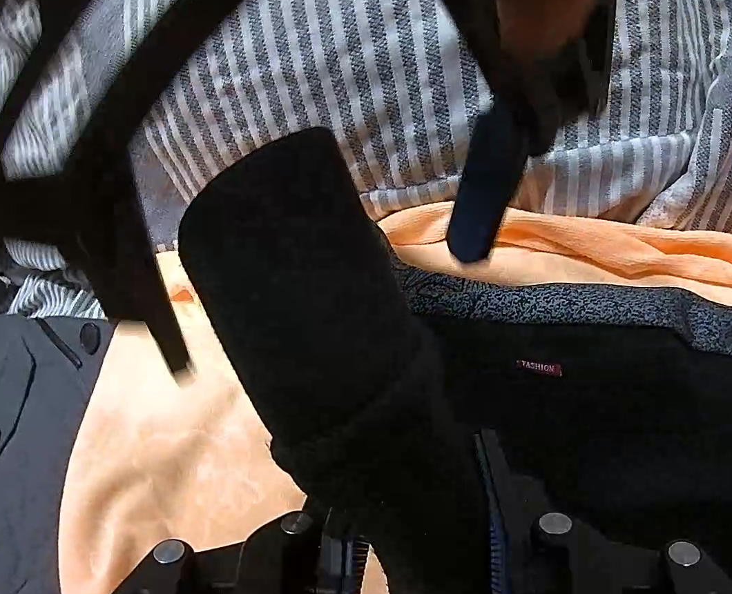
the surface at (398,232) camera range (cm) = 26.8
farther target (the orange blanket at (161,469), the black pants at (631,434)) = orange blanket
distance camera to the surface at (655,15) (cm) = 15.5
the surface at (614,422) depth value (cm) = 17.4
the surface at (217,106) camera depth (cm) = 24.4
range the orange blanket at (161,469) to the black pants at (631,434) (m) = 0.253
